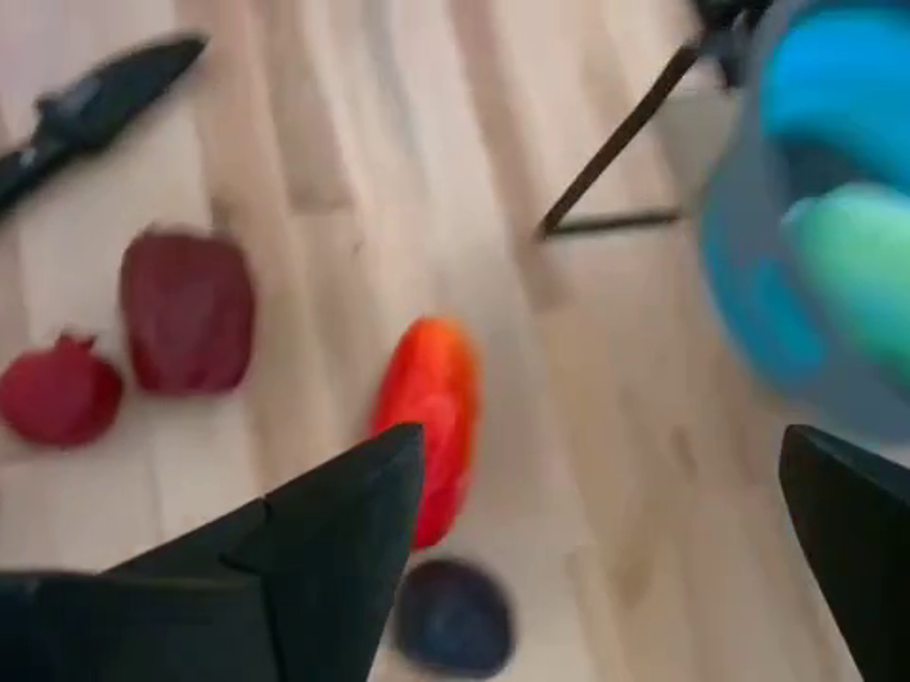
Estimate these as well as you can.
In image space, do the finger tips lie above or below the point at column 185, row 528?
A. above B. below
A
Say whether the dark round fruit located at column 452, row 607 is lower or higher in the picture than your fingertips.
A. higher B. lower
B
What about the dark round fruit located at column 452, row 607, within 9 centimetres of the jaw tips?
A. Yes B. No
B
